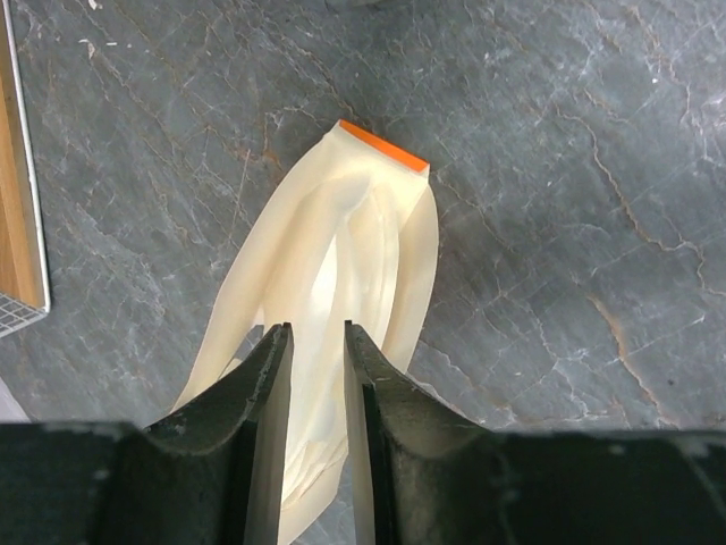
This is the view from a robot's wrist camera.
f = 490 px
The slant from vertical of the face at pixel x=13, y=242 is 86°.
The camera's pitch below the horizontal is 59°.
